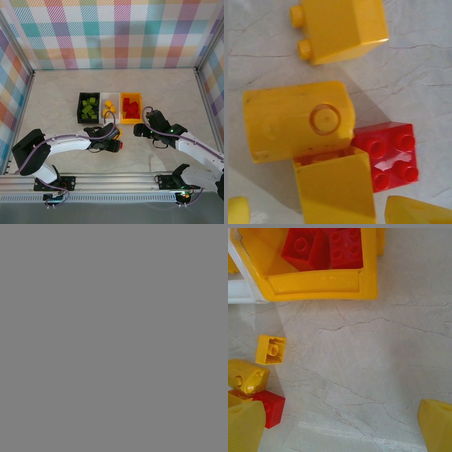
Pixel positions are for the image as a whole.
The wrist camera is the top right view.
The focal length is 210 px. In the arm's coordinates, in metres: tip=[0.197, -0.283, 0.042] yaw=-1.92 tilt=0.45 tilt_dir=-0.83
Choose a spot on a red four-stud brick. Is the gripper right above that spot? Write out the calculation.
Red four-stud brick: pixel (393, 157)
Spot straight below the gripper: (317, 207)
Offset right in the image ≈ 0.038 m
Offset up in the image ≈ 0.020 m
Image right, in the arm's axes = (cos(yaw), sin(yaw)) = (cos(-1.92), sin(-1.92)) = (-0.342, -0.940)
Image up, in the arm's axes = (-sin(yaw), cos(yaw)) = (0.940, -0.342)
Move = offset right × image right + offset up × image up = 0.038 × (-0.342, -0.940) + 0.020 × (0.940, -0.342) = (0.006, -0.043) m
New position = tip + move = (0.197, -0.283) + (0.006, -0.043) = (0.203, -0.326) m
Distance to move = √(0.006² + (-0.043)²) = 0.043 m
Lined up (within 0.02 m)? 0.043 ≥ 0.02, so no
